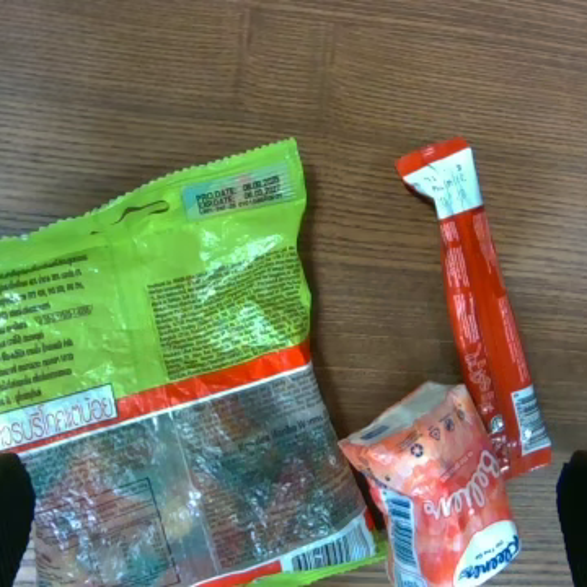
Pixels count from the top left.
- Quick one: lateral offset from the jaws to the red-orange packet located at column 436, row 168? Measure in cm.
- Right 5.8cm
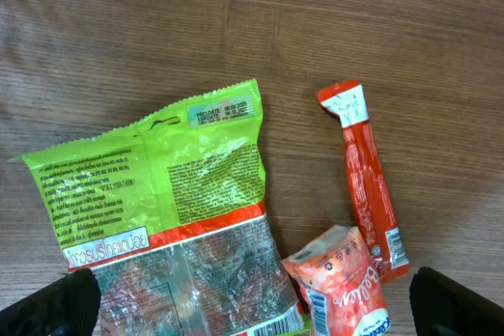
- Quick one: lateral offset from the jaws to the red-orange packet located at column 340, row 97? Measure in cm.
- Right 5.8cm
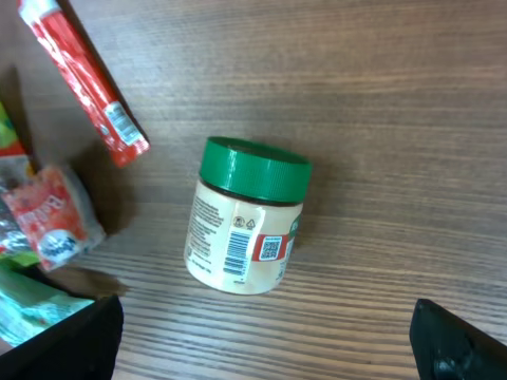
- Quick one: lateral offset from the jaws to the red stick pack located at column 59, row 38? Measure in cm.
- Left 16.0cm
